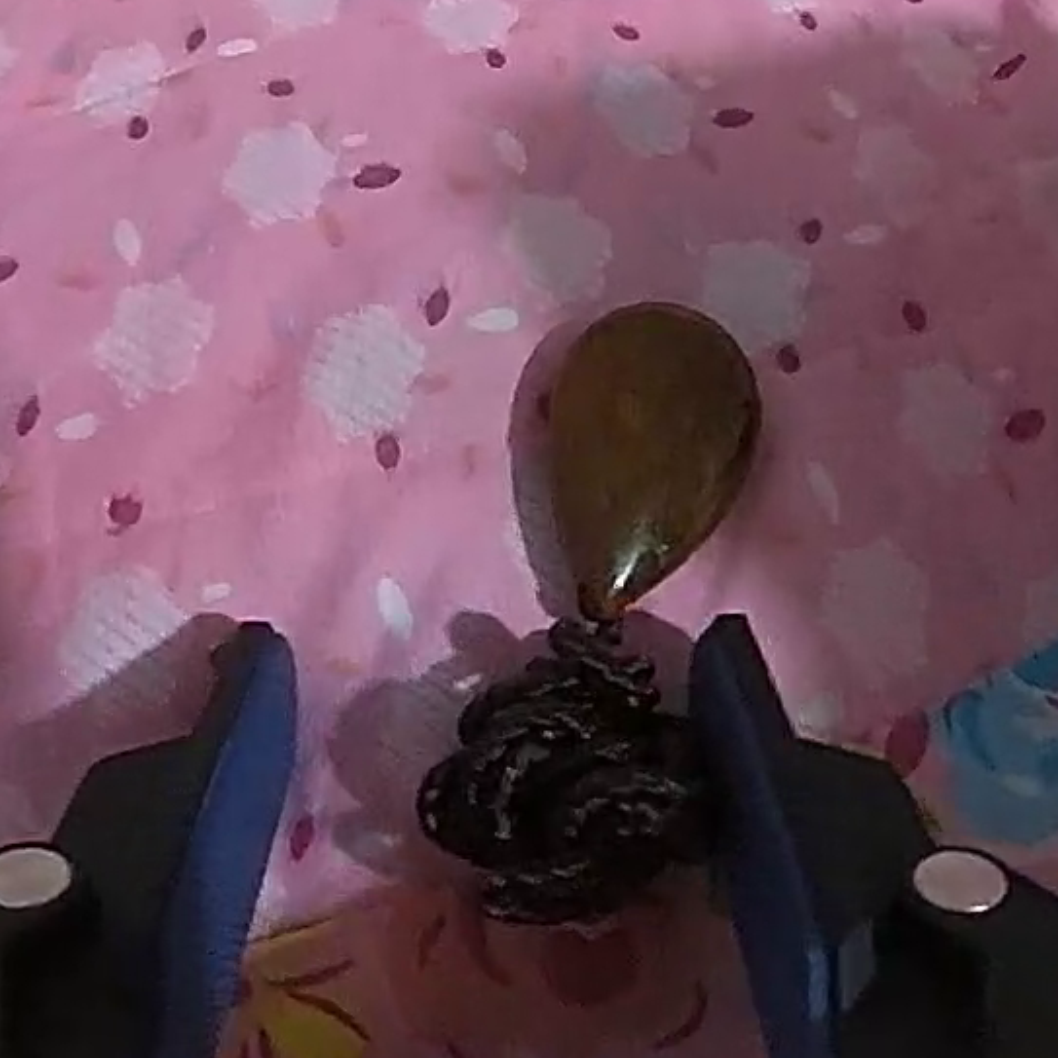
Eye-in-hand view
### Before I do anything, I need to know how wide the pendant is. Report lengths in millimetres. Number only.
25

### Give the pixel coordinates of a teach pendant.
Not in this picture.

